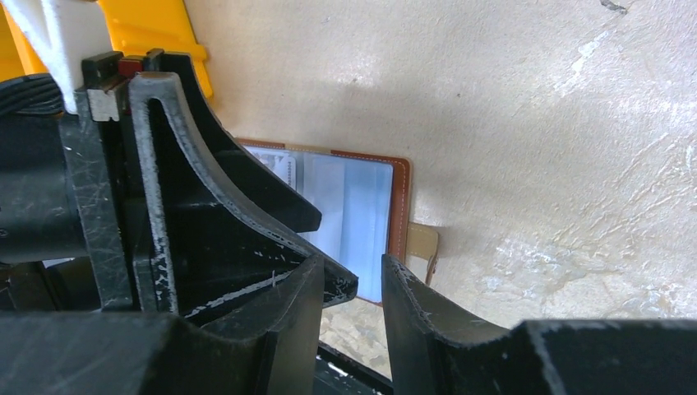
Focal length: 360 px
(1) How much distance separates the camera from pixel 628,111 (millimetres)? Tell me briefly.
Solution: The depth of pixel 628,111 is 164 mm.
(2) So how far away from us is pixel 150,99 in this picture (millimetres)? Tell me briefly.
Solution: The camera sees pixel 150,99 at a depth of 93 mm.
(3) In the actual world, pixel 628,111 is how far from pixel 471,93 (millimetres)? Tell me briefly.
Solution: The vector from pixel 628,111 to pixel 471,93 has a length of 73 mm.
